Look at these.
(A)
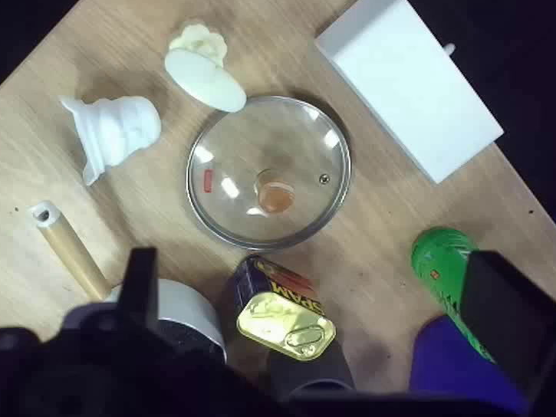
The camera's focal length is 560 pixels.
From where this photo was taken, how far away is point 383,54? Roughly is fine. 48 cm
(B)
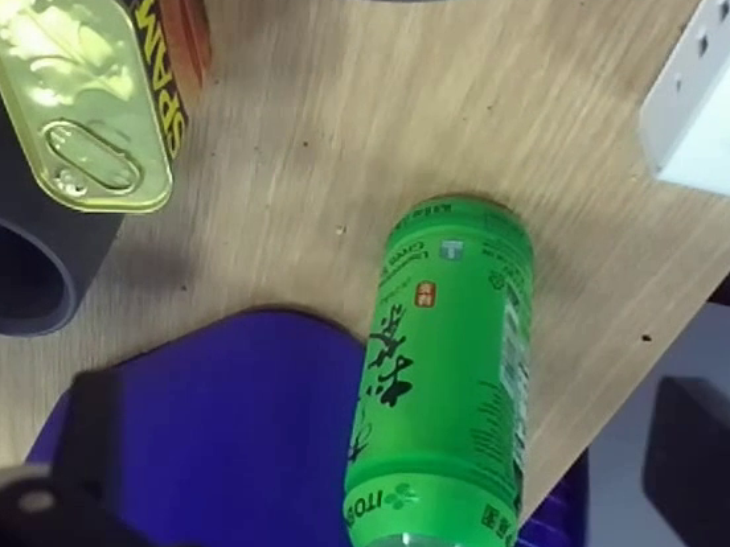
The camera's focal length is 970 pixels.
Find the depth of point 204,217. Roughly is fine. 47 cm
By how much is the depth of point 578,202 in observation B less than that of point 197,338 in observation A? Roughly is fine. 23 cm
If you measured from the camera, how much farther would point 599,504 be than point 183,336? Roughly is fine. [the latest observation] 72 cm
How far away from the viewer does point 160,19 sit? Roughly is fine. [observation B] 32 cm
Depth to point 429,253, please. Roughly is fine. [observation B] 41 cm
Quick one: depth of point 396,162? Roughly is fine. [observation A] 60 cm
